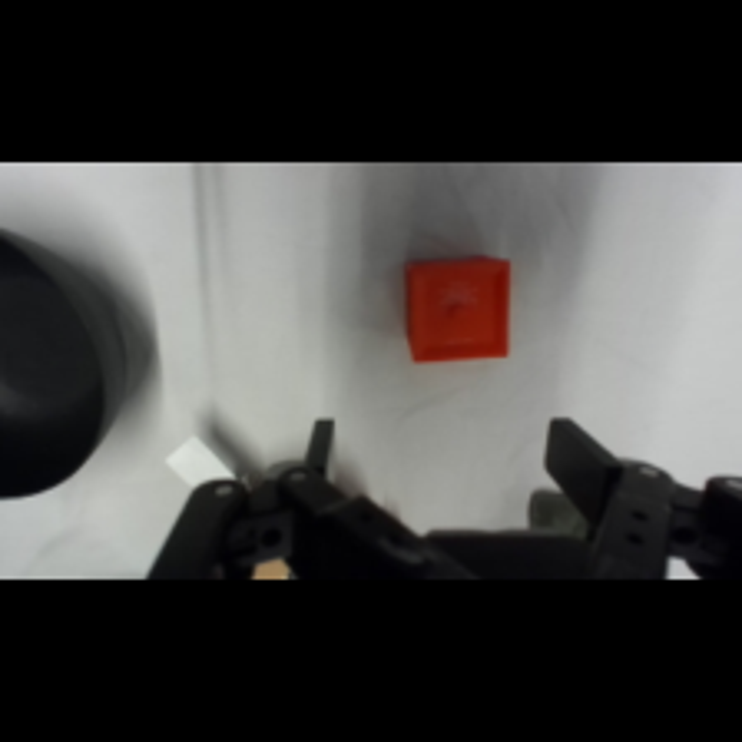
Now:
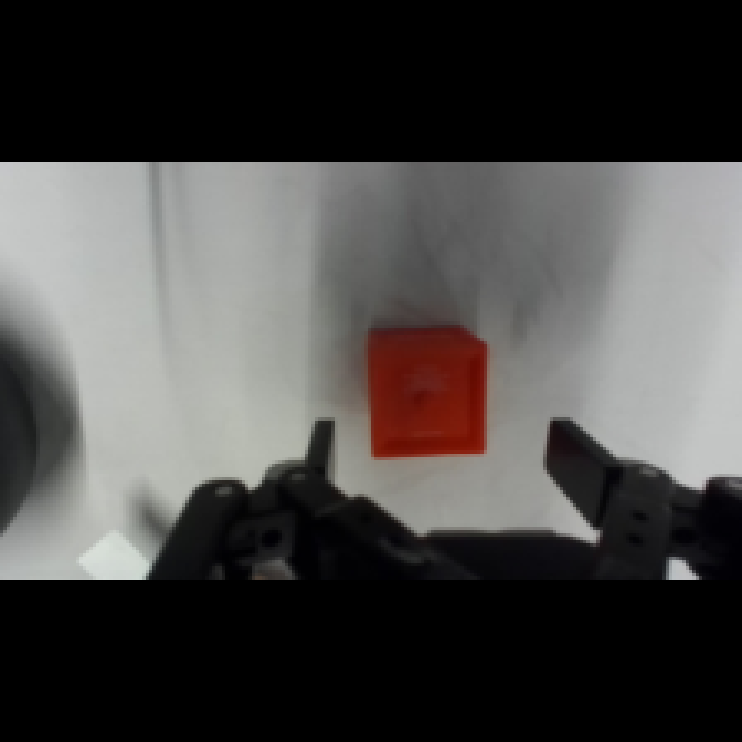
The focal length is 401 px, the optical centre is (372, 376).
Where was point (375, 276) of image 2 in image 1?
[410, 213]
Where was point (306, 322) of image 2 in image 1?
[350, 256]
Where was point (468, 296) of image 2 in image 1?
[491, 229]
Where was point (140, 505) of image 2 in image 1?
[208, 423]
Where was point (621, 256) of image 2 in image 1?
[626, 189]
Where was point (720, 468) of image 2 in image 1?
[713, 380]
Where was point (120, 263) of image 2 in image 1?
[191, 207]
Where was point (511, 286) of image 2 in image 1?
[529, 219]
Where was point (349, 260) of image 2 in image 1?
[387, 199]
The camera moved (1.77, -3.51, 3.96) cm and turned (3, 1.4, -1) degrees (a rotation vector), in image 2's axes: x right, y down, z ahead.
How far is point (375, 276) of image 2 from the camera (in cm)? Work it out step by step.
In image 1: (410, 213)
Lens distortion: small
Without the rotation = (410, 213) rotated by (-3, -1.4, 1) degrees = (402, 238)
Disparity in y = 238 - 276 = -38 px
Pixels from centre = 238 - 376 = -138 px
Depth = (focal length × move down - pixels from centre × move ahead) / disparity = (401 × (-3.51) - (-138) × 3.96) / (-38) = (-1407.51 - (-546.48)) / (-38) = -861.03 / (-38) = 22.7 cm
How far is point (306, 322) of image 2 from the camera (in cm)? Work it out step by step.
In image 1: (350, 256)
Lens distortion: small
Without the rotation = (350, 256) rotated by (-3, -1.4, 1) degrees = (342, 278)
Disparity in y = 278 - 322 = -44 px
Pixels from centre = 278 - 376 = -98 px
Depth = (focal length × move down - pixels from centre × move ahead) / disparity = (401 × (-3.51) - (-98) × 3.96) / (-44) = (-1407.51 - (-388.08)) / (-44) = -1019.43 / (-44) = 23.2 cm
